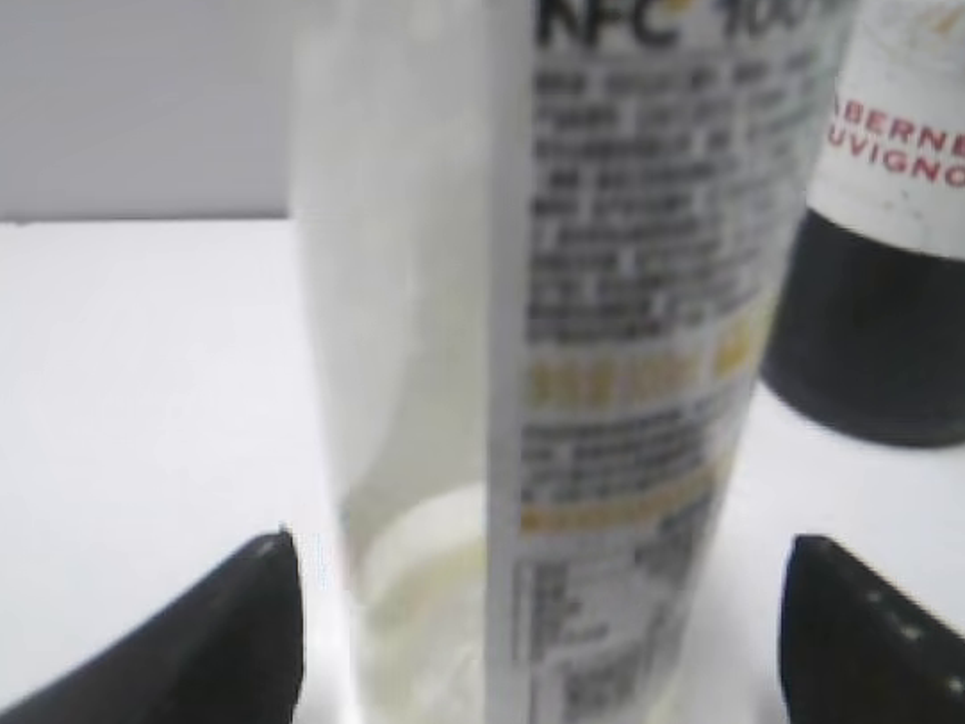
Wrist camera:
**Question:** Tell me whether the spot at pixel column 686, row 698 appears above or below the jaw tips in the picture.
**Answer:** Below

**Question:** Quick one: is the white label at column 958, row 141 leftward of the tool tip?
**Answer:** No

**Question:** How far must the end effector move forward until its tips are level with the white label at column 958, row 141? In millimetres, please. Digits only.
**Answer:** 56

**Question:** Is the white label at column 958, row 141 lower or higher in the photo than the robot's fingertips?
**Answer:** Higher

